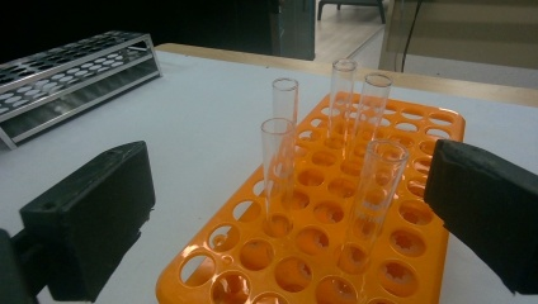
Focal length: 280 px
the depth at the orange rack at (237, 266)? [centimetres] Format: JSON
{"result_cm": 14.3}
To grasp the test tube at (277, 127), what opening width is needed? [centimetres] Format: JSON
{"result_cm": 1.4}
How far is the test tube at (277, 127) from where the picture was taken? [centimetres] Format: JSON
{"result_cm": 12.8}
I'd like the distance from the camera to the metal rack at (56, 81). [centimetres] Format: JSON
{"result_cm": 37.2}
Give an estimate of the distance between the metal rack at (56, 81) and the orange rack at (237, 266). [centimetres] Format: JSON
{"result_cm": 38.9}
